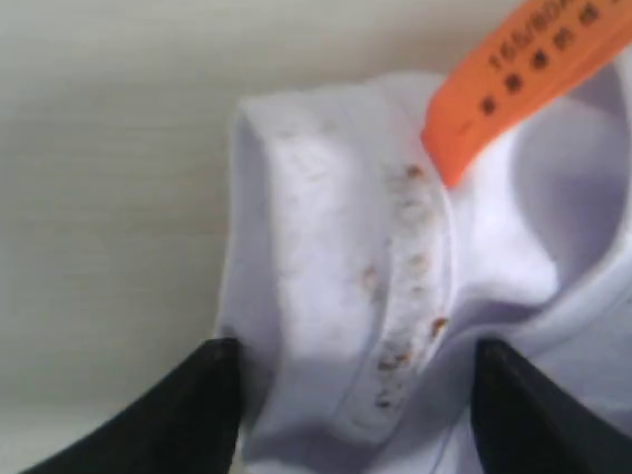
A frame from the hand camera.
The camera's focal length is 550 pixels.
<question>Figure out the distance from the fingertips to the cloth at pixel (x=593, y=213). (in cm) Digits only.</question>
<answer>5.9</answer>
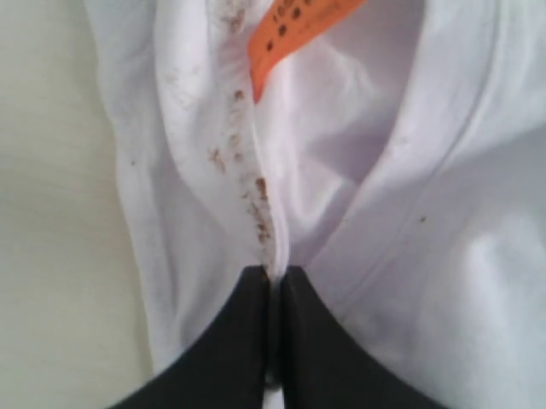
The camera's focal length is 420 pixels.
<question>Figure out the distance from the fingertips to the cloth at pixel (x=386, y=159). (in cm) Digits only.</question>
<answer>5.7</answer>
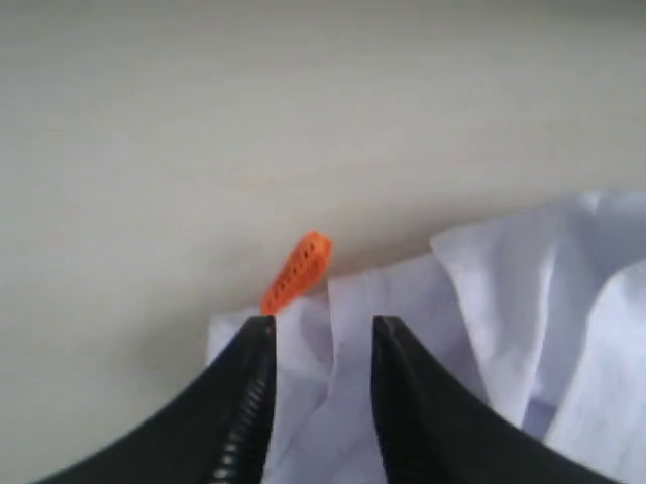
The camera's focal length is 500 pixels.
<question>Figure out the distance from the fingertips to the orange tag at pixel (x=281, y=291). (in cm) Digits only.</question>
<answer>15.0</answer>
